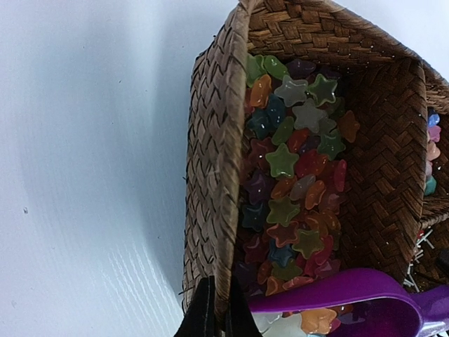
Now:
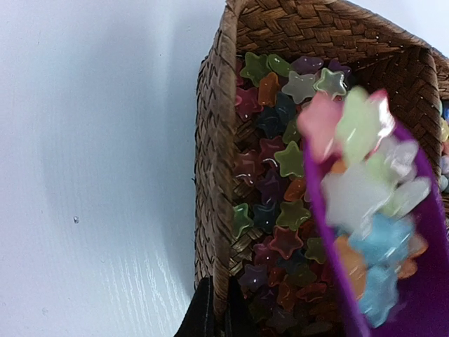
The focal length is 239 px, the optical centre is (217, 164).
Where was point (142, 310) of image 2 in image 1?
[93, 293]
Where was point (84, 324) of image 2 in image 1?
[47, 312]
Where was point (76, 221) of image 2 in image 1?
[23, 210]
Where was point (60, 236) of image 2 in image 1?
[13, 227]
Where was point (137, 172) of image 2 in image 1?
[67, 157]
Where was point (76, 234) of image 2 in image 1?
[24, 223]
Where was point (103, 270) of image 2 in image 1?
[52, 255]
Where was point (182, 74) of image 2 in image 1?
[100, 60]
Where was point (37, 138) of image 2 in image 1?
out of view
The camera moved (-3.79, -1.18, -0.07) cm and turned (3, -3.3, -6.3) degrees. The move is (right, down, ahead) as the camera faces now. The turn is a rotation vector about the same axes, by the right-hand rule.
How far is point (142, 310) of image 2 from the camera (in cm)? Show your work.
Match in image 1: (93, 293)
Lens distortion: too large to triangulate
Estimated depth ≈ 13.7 cm
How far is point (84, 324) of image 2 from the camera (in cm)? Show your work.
Match in image 1: (47, 312)
Lens distortion: too large to triangulate
Estimated depth ≈ 12.9 cm
